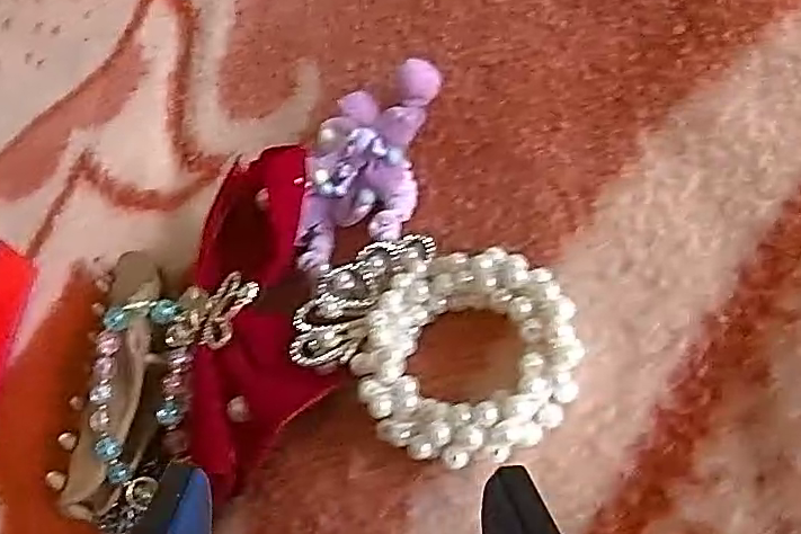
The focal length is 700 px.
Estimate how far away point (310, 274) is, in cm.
21.6
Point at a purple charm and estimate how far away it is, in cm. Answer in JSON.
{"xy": [370, 160], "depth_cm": 22.4}
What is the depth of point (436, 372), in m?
0.18
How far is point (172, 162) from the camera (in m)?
0.35
